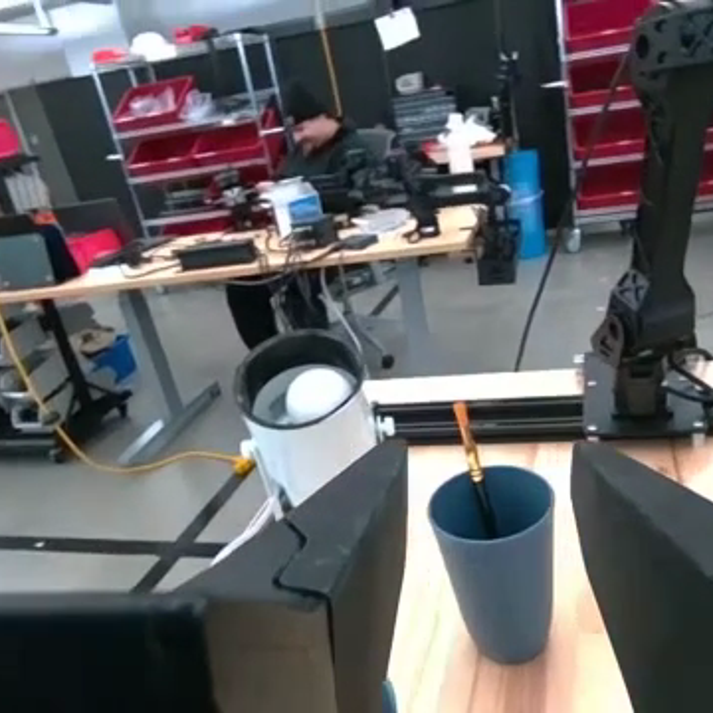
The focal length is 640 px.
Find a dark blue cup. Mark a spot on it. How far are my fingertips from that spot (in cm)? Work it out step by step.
Where the fingertips would meet: pixel (494, 474), depth ≈ 11.0 cm
Dark blue cup: pixel (498, 567), depth ≈ 40.2 cm
Ahead = object depth − fingertip depth = 40.2 − 11.0 = 29.2 cm
Right of the fingertips ≈ 2.9 cm
Down from the fingertips ≈ 11.0 cm
Distance = √(ahead² + right² + down²) = √(29.2² + 2.9² + 11.0²) = 31.3 cm
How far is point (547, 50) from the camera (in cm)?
404.9
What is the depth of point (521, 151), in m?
3.882
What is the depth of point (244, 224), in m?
2.660
